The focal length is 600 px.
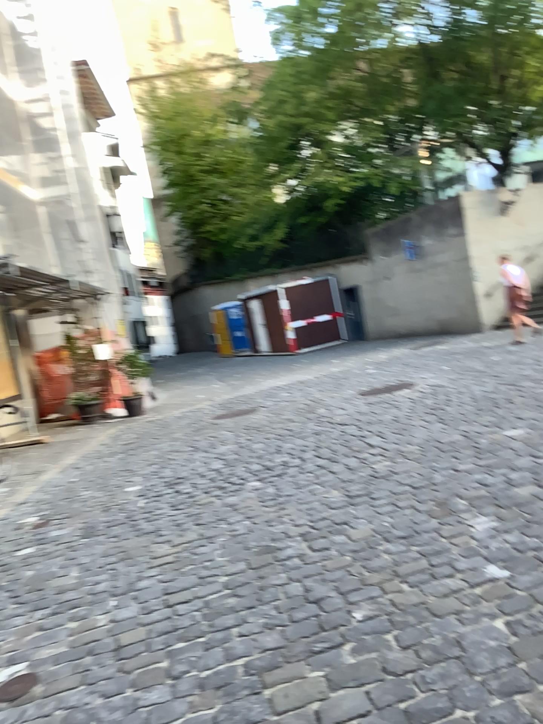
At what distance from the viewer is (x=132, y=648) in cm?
261

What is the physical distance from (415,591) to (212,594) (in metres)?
1.00

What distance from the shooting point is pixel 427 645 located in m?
2.15

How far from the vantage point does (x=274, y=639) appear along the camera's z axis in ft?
7.91

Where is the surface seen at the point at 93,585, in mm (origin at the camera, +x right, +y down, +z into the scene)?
(-989, 1293, 3357)

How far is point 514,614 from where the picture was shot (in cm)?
221

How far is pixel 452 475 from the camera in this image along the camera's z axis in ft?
12.6

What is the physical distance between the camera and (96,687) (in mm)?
2387

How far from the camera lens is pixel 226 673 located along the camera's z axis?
7.41 ft

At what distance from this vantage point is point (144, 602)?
3.01 metres

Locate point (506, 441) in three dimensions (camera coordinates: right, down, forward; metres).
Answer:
(1.67, 0.62, 4.24)

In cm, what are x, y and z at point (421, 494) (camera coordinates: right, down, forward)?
(91, 85, 361)

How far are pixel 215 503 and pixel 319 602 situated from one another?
1825mm

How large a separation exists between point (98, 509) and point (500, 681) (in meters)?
3.63

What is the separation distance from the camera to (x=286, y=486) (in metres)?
4.38
